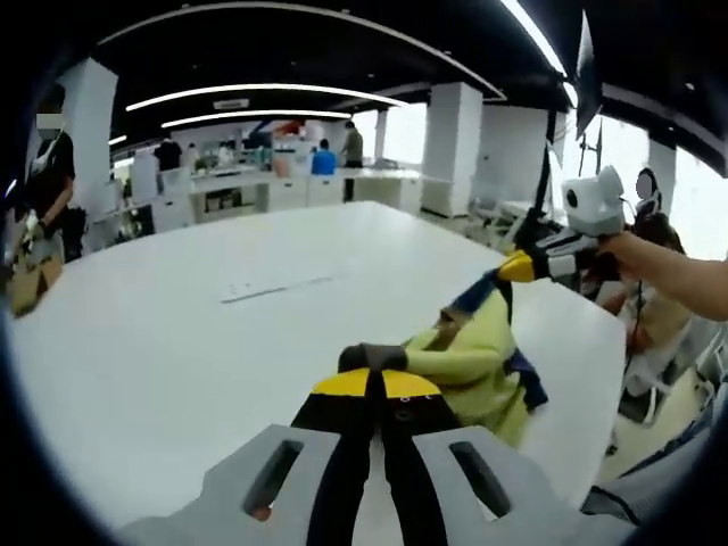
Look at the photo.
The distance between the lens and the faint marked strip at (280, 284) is 447 mm.
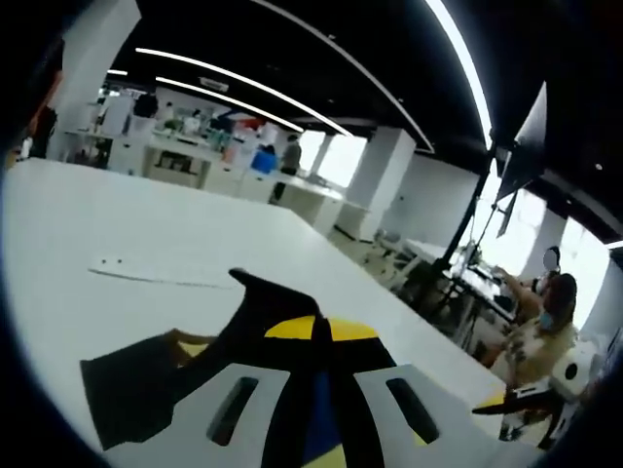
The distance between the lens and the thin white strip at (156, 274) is 261 mm.
